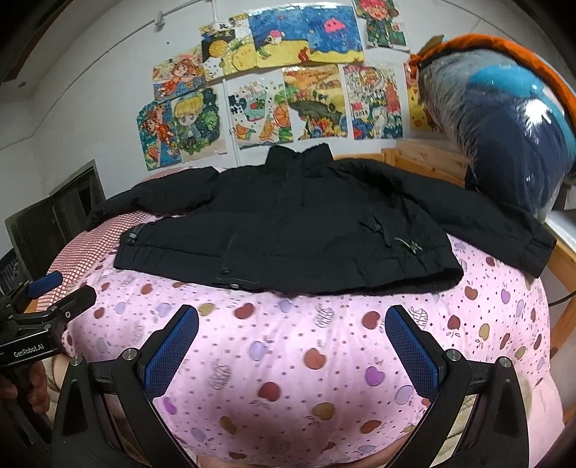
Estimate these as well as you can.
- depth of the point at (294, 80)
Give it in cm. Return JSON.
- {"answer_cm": 79.6}
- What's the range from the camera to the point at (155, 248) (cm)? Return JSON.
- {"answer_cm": 28.6}
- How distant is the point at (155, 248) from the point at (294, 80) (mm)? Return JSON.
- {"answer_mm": 925}
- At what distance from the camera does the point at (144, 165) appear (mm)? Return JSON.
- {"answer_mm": 1044}
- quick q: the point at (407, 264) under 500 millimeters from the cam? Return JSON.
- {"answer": true}
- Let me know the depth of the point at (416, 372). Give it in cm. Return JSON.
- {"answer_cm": 6.9}
